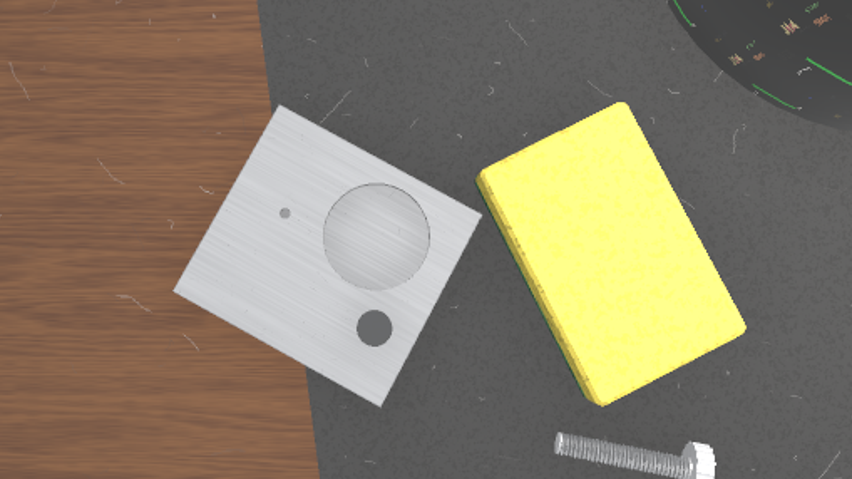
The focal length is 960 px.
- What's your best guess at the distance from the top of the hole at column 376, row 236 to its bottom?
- 0.3 in.
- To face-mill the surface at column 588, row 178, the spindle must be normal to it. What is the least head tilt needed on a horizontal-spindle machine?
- 90°.
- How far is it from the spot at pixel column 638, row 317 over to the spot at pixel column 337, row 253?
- 5.4 in.
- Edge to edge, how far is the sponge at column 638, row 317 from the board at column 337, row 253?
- 0.2 in.
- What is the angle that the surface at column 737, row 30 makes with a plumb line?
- 2°.
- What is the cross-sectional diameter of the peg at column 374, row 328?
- 0.6 in.
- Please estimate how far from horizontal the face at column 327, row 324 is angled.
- 0°.
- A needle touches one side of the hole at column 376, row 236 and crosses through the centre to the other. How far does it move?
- 1.9 in.
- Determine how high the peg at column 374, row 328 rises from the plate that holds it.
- 0.4 in.
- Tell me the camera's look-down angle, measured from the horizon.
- 86°.
